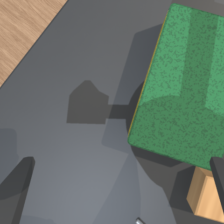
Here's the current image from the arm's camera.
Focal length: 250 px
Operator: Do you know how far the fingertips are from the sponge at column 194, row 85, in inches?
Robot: Roughly 2.6 in.
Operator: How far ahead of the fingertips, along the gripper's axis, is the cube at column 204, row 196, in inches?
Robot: Roughly 0.4 in.
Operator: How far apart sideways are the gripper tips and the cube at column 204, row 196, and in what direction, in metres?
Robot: 0.056 m to the right.
